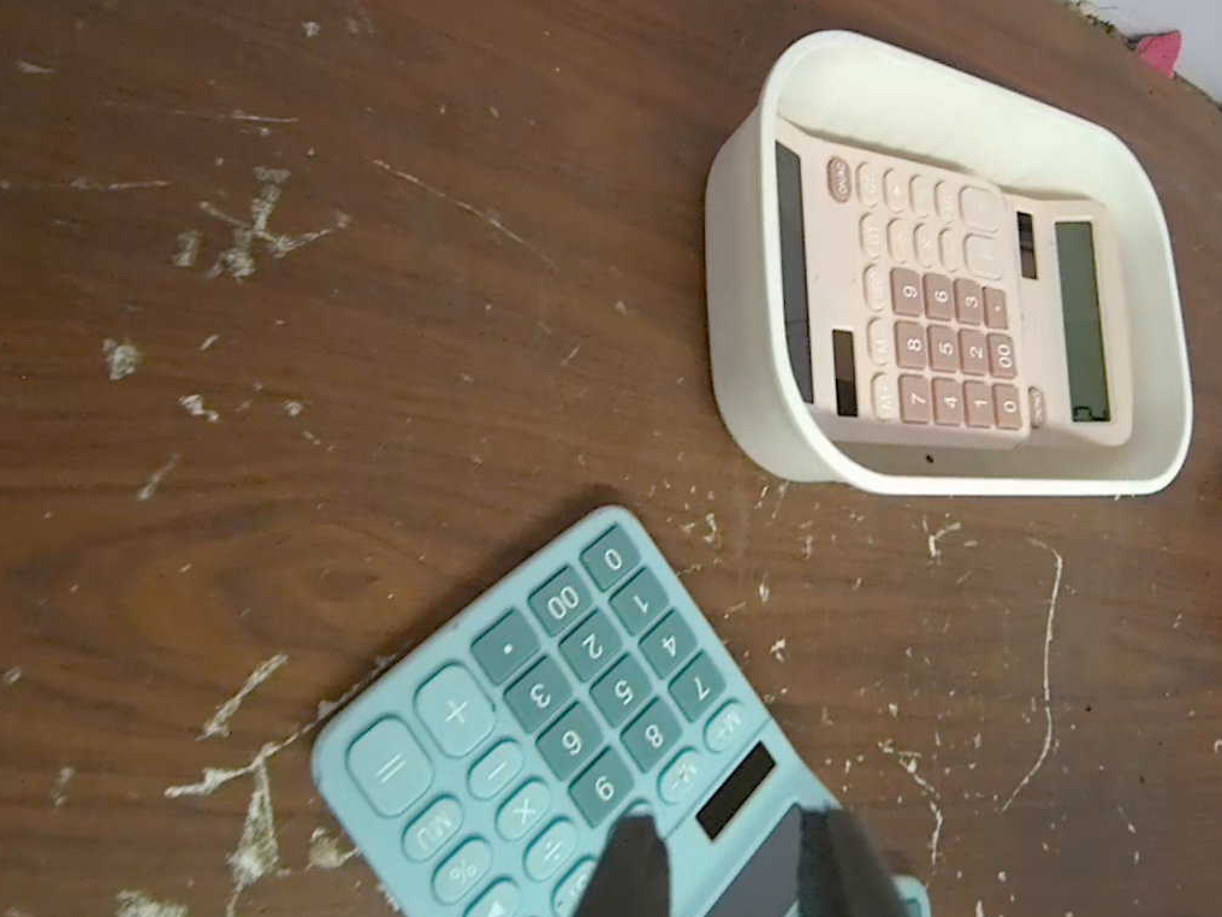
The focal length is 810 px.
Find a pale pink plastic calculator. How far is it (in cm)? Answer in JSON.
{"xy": [950, 287], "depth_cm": 35.3}
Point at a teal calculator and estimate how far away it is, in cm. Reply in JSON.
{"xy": [574, 708], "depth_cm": 25.4}
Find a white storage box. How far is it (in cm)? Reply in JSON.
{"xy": [854, 90], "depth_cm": 33.1}
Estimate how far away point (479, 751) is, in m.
0.240
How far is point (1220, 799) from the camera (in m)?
0.454
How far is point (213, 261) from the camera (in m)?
0.242
